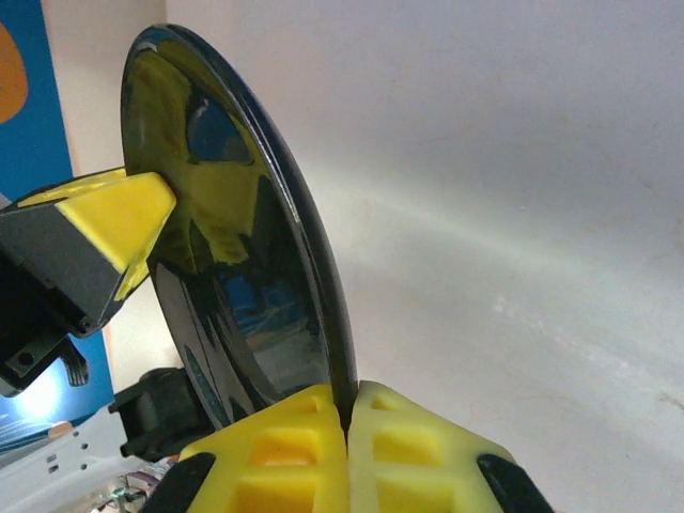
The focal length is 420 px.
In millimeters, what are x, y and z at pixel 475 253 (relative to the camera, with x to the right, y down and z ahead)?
(75, -2, 232)

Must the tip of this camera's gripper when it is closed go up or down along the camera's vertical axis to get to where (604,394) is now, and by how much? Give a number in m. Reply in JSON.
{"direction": "down", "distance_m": 0.030}

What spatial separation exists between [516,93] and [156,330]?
0.723 meters

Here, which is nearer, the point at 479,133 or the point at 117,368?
the point at 479,133

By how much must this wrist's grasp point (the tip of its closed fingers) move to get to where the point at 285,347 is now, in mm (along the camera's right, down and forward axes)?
(-21, -1, 57)

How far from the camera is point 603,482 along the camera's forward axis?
199 millimetres

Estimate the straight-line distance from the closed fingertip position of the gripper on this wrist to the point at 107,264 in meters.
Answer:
0.122

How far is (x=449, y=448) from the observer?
0.065 meters

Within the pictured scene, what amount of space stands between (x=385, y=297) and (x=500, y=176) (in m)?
0.123

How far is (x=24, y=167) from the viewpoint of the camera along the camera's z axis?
548mm

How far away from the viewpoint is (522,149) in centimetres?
19.9

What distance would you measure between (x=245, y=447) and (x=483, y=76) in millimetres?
204

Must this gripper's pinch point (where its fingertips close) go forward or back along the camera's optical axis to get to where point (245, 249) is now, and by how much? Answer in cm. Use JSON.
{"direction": "forward", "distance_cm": 6.0}

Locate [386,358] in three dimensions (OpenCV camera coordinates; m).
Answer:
(0.035, 0.076, 0.312)

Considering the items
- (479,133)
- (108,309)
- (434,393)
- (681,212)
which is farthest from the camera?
(434,393)

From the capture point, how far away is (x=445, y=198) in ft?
0.790

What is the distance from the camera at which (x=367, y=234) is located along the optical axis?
30.3cm

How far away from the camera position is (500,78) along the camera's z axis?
20.0 centimetres

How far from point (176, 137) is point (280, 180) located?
0.098 meters

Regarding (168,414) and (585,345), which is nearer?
(585,345)

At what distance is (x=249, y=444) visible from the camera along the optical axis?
0.067m

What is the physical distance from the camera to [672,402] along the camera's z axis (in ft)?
0.555

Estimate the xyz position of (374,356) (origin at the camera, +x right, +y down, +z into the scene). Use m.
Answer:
(0.027, 0.077, 0.323)

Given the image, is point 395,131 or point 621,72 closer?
point 621,72

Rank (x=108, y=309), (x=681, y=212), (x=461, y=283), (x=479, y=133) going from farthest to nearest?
(x=461, y=283) > (x=479, y=133) > (x=108, y=309) > (x=681, y=212)

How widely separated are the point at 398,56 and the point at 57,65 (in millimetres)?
505

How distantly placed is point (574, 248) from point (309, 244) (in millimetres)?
159
